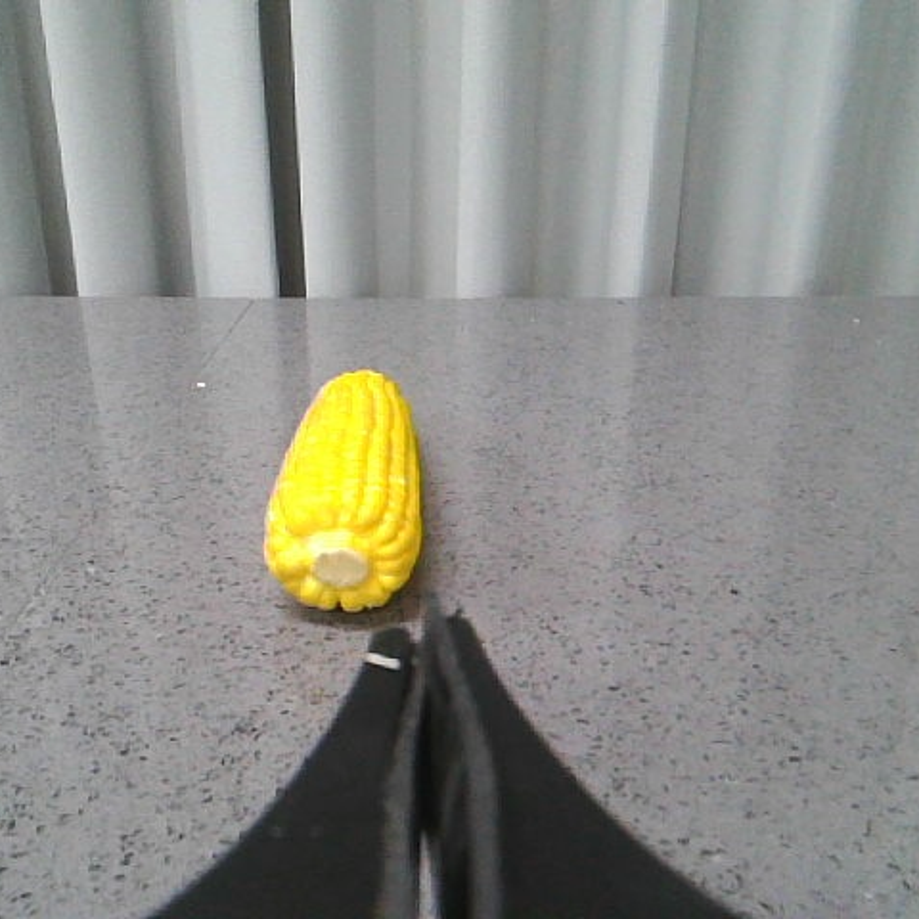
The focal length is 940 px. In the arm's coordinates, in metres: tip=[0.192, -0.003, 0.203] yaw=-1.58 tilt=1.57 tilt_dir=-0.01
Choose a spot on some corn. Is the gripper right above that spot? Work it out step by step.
Corn: pixel (341, 546)
Going straight down, the gripper lands: below the image
Offset right in the image ≈ -0.028 m
Offset up in the image ≈ 0.158 m
Image right, in the arm's axes = (cos(yaw), sin(yaw)) = (cos(-1.58), sin(-1.58)) = (-0.009, -1.000)
Image up, in the arm's axes = (-sin(yaw), cos(yaw)) = (1.000, -0.009)
Move = offset right × image right + offset up × image up = -0.028 × (-0.009, -1.000) + 0.158 × (1.000, -0.009) = (0.158, 0.027) m
Target = tip + move = (0.192, -0.003) + (0.158, 0.027) = (0.350, 0.024) m
Length of the move = √(0.158² + 0.027²) = 0.160 m
Lined up (within 0.02 m)? 0.160 ≥ 0.02, so no
